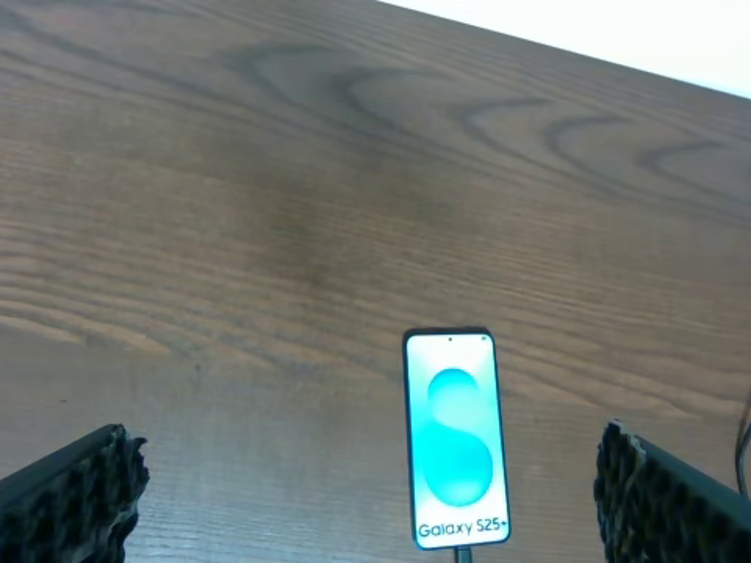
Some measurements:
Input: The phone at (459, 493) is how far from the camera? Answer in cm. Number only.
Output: 37.9
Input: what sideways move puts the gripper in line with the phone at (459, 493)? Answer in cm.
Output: right 6.3
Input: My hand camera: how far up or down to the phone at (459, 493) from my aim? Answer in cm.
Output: down 23.6
